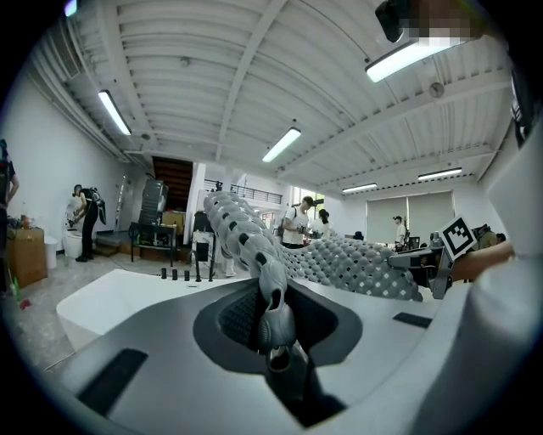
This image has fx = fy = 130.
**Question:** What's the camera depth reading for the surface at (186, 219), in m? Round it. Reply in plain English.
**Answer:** The camera is separated from the surface at (186, 219) by 2.9 meters.

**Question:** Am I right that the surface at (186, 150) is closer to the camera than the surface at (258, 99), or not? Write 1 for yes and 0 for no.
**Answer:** 0

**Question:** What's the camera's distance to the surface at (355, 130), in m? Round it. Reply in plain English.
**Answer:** The surface at (355, 130) has a depth from the camera of 1.7 meters.

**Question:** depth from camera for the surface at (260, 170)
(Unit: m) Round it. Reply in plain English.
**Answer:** The surface at (260, 170) lies at roughly 3.6 meters from the camera.

